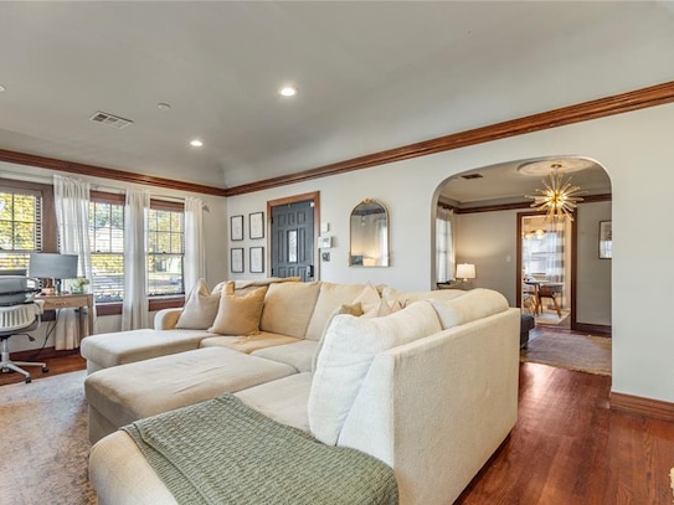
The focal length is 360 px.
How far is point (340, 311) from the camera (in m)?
1.944
